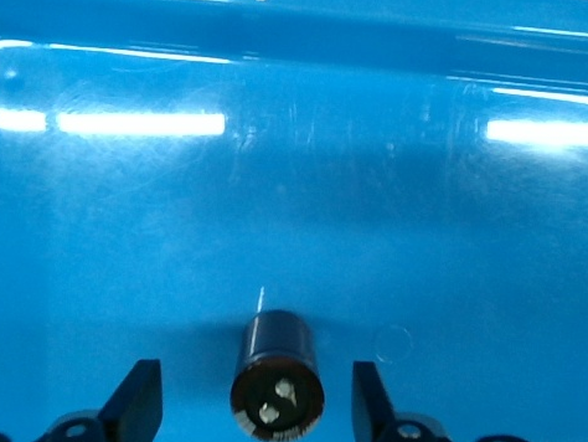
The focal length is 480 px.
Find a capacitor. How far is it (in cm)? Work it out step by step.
Position in the image: (277, 396)
Edge pixels: (236, 376), (318, 376)
Apparent span = 318 - 236 = 82 px
Physical span ~ 2.6 cm
Depth = focal length * physical span / apparent span = 480 * 2.6 / 82 = 15.2 cm
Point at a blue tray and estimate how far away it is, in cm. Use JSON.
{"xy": [148, 150], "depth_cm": 18.8}
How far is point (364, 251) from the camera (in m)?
0.196
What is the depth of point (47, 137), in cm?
18.7
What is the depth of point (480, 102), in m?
0.188
